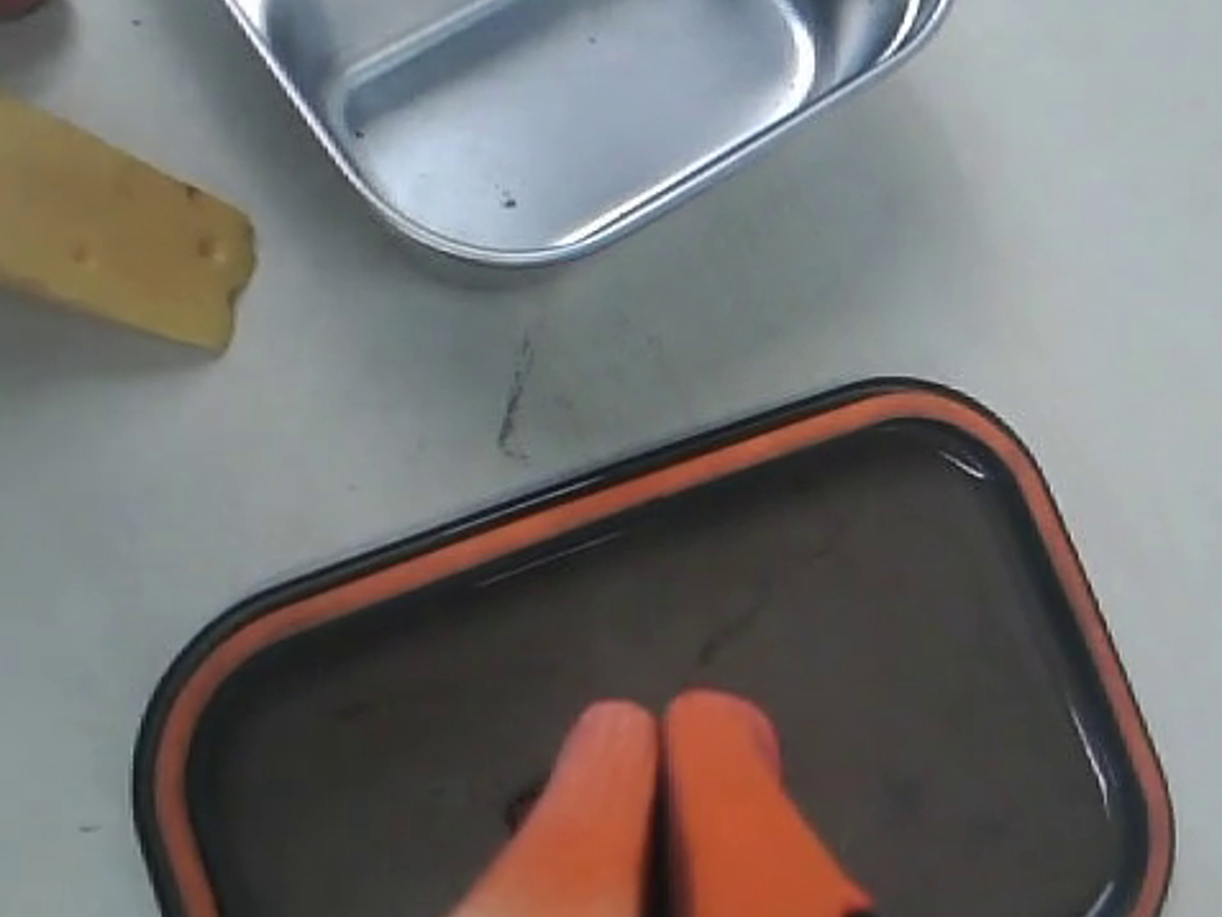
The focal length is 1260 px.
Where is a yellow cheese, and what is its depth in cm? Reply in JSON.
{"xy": [24, 203], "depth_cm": 25.7}
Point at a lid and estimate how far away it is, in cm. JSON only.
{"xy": [849, 557], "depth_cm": 31.0}
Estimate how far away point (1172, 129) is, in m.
0.35
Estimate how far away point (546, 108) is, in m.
0.31
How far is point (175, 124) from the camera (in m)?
0.30
